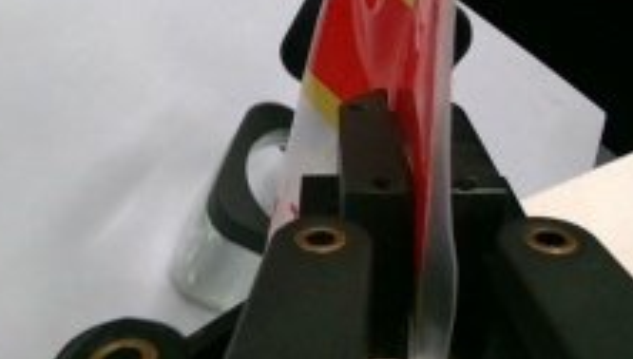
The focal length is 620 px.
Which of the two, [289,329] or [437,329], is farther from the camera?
[437,329]

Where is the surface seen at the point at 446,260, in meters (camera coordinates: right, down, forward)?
(0.017, 0.010, 0.080)

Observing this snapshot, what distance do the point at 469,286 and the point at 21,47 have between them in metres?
0.338

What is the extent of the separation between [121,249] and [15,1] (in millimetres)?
169

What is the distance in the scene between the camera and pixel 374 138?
97 millimetres

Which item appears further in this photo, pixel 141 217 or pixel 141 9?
pixel 141 9

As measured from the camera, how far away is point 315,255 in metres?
0.073

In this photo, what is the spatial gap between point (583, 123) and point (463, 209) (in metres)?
0.517

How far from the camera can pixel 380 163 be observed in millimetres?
90

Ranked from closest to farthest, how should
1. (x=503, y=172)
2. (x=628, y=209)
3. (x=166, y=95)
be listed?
(x=628, y=209) < (x=166, y=95) < (x=503, y=172)

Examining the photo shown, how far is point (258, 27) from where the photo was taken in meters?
0.440

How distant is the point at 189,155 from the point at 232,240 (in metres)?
0.111

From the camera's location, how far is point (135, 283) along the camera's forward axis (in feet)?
1.016

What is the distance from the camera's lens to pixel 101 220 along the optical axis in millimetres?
318

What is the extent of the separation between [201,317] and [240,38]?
201 millimetres

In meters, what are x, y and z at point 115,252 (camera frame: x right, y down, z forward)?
(-0.100, 0.036, 0.314)

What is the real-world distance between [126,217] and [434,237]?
0.269m

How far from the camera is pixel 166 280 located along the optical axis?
1.042 ft

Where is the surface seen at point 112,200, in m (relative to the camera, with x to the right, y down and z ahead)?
(-0.106, 0.011, 0.327)

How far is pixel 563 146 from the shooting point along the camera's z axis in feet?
1.691

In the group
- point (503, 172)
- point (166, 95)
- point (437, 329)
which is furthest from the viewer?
point (503, 172)

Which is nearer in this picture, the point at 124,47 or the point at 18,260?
the point at 18,260

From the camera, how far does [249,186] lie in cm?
27.9
